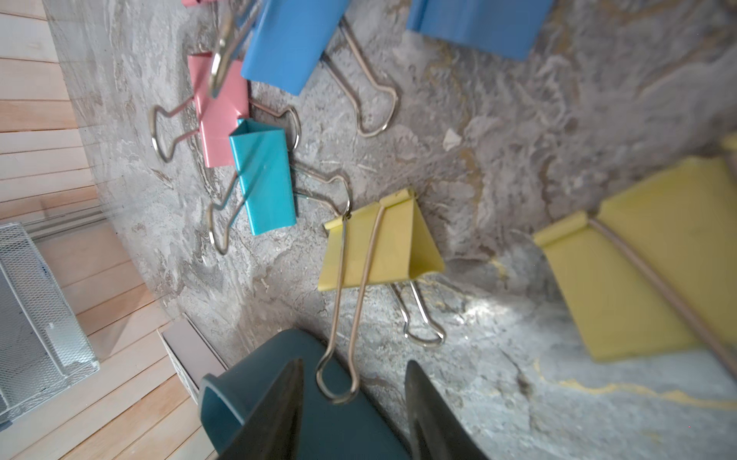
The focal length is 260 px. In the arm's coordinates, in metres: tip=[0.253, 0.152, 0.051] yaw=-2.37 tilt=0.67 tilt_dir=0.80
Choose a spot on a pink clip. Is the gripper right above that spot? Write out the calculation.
Pink clip: pixel (217, 115)
Where the gripper would land: (407, 308)
Gap right in the picture: about -0.106 m
Gap up in the picture: about 0.075 m
Picture right, in the arm's axes = (cos(yaw), sin(yaw)) = (cos(-2.37), sin(-2.37)) = (-0.717, -0.697)
Picture up, in the arm's axes = (-sin(yaw), cos(yaw)) = (0.697, -0.717)
Move = gap right * picture right + gap up * picture up = -0.106 * (-0.717, -0.697) + 0.075 * (0.697, -0.717) = (0.128, 0.020) m
Goal = tip + move = (0.253, 0.152) + (0.128, 0.020) = (0.381, 0.172) m
Length of the move = sqrt(0.128^2 + 0.020^2) = 0.130 m
Lined up (within 0.02 m)? 0.130 >= 0.02, so no
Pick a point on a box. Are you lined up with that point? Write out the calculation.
Box: pixel (223, 397)
Where the gripper would land: (407, 308)
Gap right in the picture: about -0.067 m
Gap up in the picture: about -0.049 m
Picture right, in the arm's axes = (cos(yaw), sin(yaw)) = (cos(-2.37), sin(-2.37)) = (-0.717, -0.697)
Picture up, in the arm's axes = (-sin(yaw), cos(yaw)) = (0.697, -0.717)
Move = gap right * picture right + gap up * picture up = -0.067 * (-0.717, -0.697) + (-0.049) * (0.697, -0.717) = (0.014, 0.082) m
Goal = tip + move = (0.253, 0.152) + (0.014, 0.082) = (0.267, 0.234) m
Length of the move = sqrt(0.014^2 + 0.082^2) = 0.083 m
Lined up (within 0.02 m)? 0.083 >= 0.02, so no
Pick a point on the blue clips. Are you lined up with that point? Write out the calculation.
Blue clips: pixel (286, 43)
Where the gripper would land: (407, 308)
Gap right in the picture: about -0.049 m
Gap up in the picture: about 0.101 m
Picture right, in the arm's axes = (cos(yaw), sin(yaw)) = (cos(-2.37), sin(-2.37)) = (-0.717, -0.697)
Picture up, in the arm's axes = (-sin(yaw), cos(yaw)) = (0.697, -0.717)
Move = gap right * picture right + gap up * picture up = -0.049 * (-0.717, -0.697) + 0.101 * (0.697, -0.717) = (0.106, -0.038) m
Goal = tip + move = (0.253, 0.152) + (0.106, -0.038) = (0.359, 0.114) m
Length of the move = sqrt(0.106^2 + (-0.038)^2) = 0.113 m
Lined up (within 0.02 m)? 0.113 >= 0.02, so no
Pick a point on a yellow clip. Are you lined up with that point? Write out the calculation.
Yellow clip: pixel (382, 242)
Where the gripper would land: (407, 308)
Gap right in the picture: about -0.006 m
Gap up in the picture: about 0.040 m
Picture right, in the arm's axes = (cos(yaw), sin(yaw)) = (cos(-2.37), sin(-2.37)) = (-0.717, -0.697)
Picture up, in the arm's axes = (-sin(yaw), cos(yaw)) = (0.697, -0.717)
Move = gap right * picture right + gap up * picture up = -0.006 * (-0.717, -0.697) + 0.040 * (0.697, -0.717) = (0.032, -0.024) m
Goal = tip + move = (0.253, 0.152) + (0.032, -0.024) = (0.285, 0.128) m
Length of the move = sqrt(0.032^2 + (-0.024)^2) = 0.040 m
Lined up (within 0.02 m)? 0.040 >= 0.02, so no
